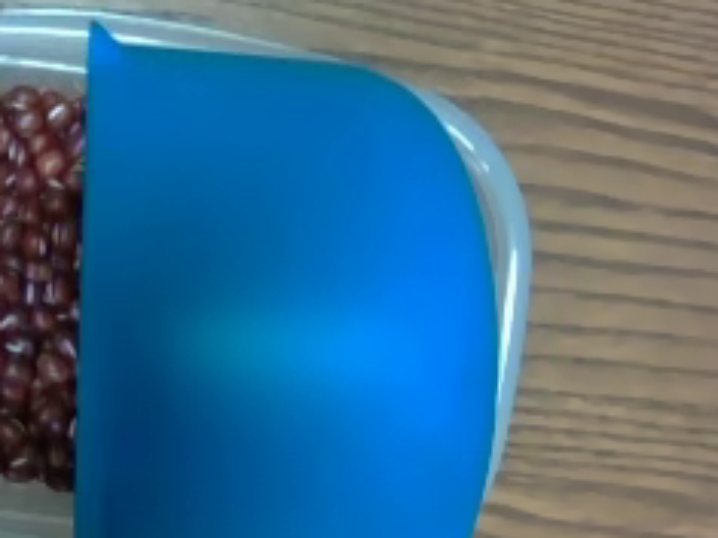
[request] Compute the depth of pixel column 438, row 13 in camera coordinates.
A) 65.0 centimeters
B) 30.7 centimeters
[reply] B)
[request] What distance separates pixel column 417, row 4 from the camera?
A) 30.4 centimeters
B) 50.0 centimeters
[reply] A)
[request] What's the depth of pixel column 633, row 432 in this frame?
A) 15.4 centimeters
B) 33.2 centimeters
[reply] B)
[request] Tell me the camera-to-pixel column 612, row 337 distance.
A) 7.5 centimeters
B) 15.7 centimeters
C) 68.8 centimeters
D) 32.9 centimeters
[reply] D)
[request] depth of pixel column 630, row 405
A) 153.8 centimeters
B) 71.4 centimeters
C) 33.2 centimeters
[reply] C)
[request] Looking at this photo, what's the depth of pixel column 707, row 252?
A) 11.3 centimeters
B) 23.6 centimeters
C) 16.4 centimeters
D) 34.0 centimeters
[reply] D)
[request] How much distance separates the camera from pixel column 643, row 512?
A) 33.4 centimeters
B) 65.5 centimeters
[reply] A)
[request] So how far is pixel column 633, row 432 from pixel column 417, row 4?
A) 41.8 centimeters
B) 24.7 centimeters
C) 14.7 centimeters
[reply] C)
